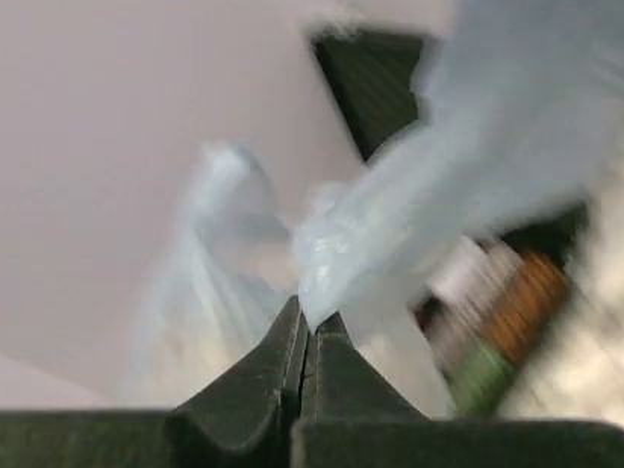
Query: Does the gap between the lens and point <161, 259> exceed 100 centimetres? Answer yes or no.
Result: no
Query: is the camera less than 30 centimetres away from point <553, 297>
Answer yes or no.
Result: no
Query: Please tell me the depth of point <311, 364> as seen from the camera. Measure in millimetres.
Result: 100 millimetres
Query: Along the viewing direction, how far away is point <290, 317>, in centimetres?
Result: 12.7 centimetres
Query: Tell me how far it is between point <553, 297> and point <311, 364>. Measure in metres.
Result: 0.490 metres
